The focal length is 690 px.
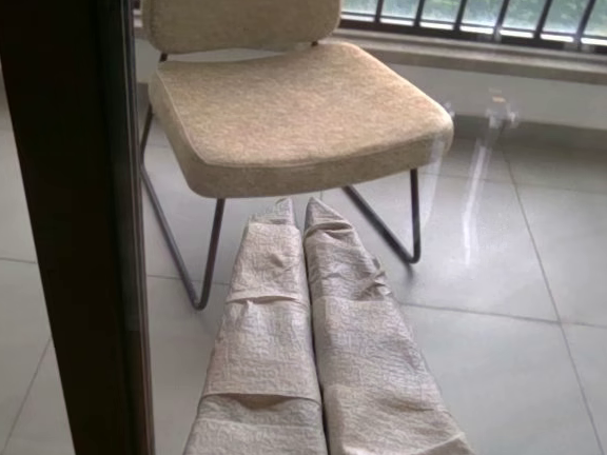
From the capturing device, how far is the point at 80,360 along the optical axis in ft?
2.586

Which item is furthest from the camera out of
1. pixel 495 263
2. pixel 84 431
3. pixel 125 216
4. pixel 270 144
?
pixel 495 263

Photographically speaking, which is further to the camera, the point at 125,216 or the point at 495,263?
the point at 495,263

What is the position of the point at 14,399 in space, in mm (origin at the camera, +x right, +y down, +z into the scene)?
(-600, 361, 1368)

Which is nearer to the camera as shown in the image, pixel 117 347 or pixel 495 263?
pixel 117 347

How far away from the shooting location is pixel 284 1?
1.797 metres

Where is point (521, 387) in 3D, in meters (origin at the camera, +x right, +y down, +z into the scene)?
(0.475, 0.354, 1.531)

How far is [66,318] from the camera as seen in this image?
74.1cm

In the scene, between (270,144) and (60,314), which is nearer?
(60,314)

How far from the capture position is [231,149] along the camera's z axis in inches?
55.97

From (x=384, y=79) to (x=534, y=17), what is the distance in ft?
2.481

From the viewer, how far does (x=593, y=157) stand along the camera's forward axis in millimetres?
2229

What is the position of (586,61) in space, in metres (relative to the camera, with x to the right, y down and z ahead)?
(0.859, -0.499, 2.208)

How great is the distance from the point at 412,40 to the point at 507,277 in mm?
829

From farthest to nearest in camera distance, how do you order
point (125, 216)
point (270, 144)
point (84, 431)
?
1. point (270, 144)
2. point (84, 431)
3. point (125, 216)

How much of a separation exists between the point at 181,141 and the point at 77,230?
801mm

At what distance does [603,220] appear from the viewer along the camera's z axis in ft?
6.590

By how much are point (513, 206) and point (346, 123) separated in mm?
696

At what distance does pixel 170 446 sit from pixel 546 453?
2.473 feet

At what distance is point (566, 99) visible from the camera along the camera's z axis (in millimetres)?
2240

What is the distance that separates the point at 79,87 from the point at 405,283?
1281mm

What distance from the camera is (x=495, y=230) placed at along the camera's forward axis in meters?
1.933

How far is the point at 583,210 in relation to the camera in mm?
2037
